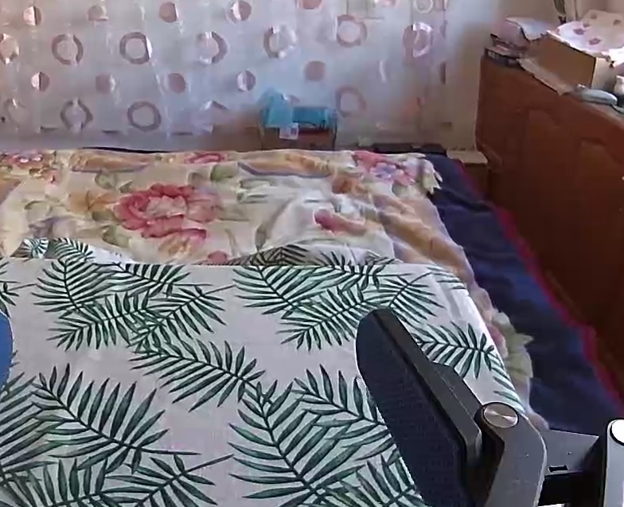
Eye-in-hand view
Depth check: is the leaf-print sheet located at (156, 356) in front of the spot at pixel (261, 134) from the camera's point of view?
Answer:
Yep
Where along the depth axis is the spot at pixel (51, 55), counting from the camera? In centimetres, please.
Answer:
185.1
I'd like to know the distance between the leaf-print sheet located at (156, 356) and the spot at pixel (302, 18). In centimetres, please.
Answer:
188.9
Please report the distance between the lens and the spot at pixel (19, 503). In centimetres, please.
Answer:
22.6
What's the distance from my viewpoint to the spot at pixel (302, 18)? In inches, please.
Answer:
75.5
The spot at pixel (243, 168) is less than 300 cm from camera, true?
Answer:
Yep
